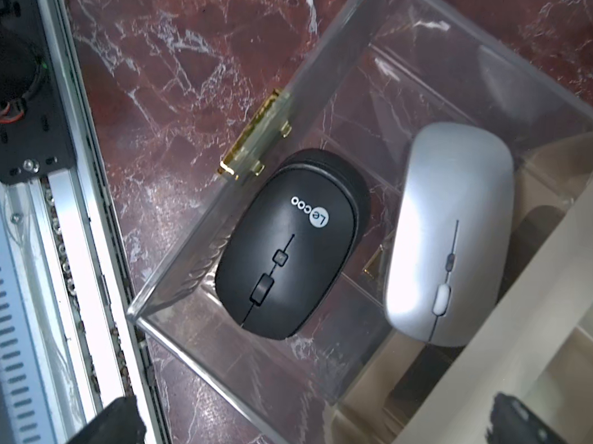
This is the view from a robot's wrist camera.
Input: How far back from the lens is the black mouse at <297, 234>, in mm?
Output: about 189mm
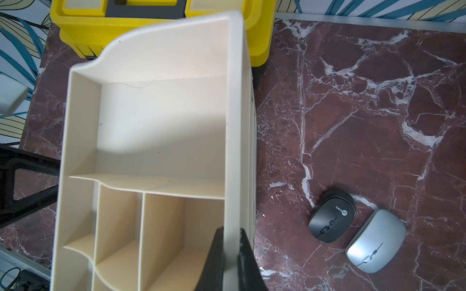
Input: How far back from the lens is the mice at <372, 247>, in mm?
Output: about 292mm
